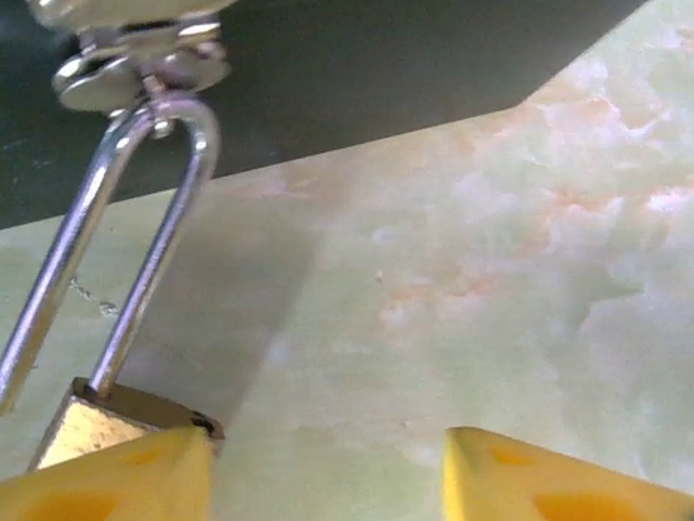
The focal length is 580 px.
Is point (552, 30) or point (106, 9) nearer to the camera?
point (106, 9)

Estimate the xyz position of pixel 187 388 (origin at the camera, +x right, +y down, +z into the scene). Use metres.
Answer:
(-0.035, 0.028, 0.126)

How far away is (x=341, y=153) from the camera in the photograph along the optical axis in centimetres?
15.1

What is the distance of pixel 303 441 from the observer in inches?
5.17

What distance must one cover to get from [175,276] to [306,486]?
2.15 inches

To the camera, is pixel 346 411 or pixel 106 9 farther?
pixel 346 411

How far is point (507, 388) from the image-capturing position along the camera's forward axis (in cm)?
15.1

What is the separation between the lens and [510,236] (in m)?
0.162

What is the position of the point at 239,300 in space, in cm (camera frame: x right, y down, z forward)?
(-2.5, 0.9, 13.4)

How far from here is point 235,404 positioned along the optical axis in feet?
0.421

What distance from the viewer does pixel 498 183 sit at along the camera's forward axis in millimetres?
165

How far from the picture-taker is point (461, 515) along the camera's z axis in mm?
91

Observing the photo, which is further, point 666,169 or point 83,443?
point 666,169

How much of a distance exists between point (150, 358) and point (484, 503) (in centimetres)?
7.6

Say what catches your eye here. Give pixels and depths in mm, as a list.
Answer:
- green marbled table (555, 254): 166 mm
- small brass padlock (122, 422): 101 mm

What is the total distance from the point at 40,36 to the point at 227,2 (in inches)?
0.86

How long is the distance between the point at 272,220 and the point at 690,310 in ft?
0.418

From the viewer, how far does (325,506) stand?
0.130 m
